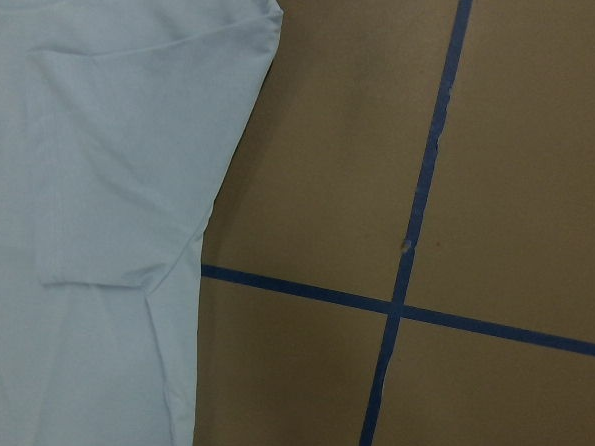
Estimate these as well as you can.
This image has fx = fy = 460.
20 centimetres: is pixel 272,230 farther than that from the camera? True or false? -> True.
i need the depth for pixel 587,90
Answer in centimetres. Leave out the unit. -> 35.1
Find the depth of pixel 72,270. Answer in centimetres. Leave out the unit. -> 36.0
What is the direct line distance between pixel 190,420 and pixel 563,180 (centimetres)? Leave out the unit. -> 34.4
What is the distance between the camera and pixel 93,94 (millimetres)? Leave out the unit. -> 358
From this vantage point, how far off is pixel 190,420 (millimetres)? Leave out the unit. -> 363
